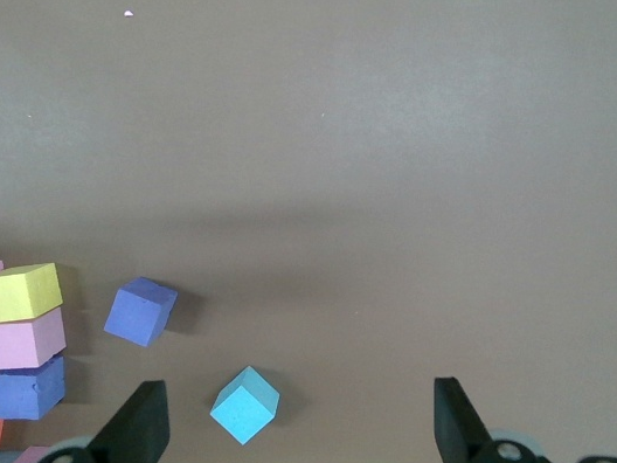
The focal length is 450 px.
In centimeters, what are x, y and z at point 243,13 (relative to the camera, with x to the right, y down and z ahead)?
(-8.0, -27.1, 55.8)

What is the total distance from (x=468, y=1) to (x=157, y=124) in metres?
0.420

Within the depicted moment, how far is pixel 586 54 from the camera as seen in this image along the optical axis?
53.4 centimetres

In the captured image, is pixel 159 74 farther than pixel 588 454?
No

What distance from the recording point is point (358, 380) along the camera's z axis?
2.073ft

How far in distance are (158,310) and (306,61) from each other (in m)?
0.361

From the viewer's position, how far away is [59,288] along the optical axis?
64.1 centimetres

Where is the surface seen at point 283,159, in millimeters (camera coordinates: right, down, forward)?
(-32, -93, 587)

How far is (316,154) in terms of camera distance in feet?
1.910

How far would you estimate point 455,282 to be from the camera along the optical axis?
59.7cm

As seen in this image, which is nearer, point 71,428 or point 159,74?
point 159,74

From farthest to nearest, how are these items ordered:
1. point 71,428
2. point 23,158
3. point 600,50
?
point 71,428
point 23,158
point 600,50

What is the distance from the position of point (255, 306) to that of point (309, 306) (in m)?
0.073

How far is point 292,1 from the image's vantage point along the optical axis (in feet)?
1.807

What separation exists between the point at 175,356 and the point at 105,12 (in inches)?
18.17

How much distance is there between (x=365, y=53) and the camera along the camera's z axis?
1.822ft

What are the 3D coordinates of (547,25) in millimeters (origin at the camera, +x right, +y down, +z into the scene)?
(295, -255, 532)

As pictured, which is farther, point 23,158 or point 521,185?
point 23,158

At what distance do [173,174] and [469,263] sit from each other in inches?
16.04

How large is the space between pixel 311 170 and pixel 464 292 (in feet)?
0.859

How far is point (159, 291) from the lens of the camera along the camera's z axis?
606mm

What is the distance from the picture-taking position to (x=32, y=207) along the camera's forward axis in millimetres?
624

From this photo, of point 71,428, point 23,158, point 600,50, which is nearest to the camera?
point 600,50
